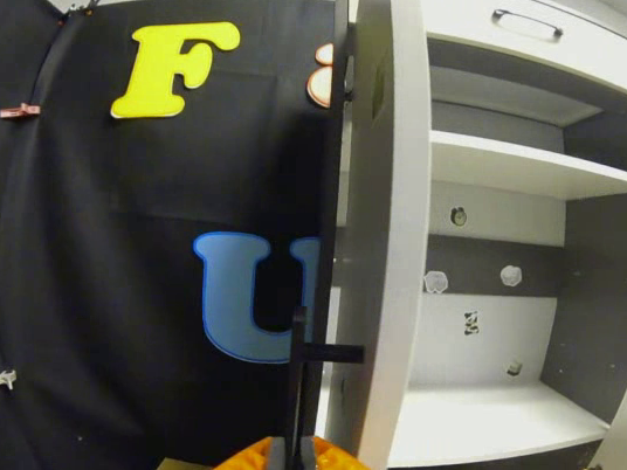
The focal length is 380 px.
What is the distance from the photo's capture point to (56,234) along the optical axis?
2.040 ft

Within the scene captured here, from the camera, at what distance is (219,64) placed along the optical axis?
731 mm

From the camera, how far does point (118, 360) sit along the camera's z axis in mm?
640

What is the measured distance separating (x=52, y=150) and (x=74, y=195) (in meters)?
0.138

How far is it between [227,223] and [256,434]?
0.518m

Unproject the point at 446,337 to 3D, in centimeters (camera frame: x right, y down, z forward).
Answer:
(16.7, 14.2, 43.0)

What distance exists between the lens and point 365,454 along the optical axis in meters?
0.115

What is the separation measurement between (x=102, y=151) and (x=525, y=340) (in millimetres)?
842

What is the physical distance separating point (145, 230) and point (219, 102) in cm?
34.0

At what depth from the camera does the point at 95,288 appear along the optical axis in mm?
628

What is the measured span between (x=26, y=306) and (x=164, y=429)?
428mm

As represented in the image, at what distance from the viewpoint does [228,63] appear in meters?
0.732

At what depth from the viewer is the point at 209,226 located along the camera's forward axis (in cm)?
71.7

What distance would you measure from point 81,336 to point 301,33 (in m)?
0.876

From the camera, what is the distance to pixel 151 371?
0.675m

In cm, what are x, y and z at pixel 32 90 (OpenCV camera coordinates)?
(-63.8, -40.1, 62.4)

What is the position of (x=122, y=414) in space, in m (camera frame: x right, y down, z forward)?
(-0.405, 0.426, 0.632)

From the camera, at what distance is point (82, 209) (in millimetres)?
627
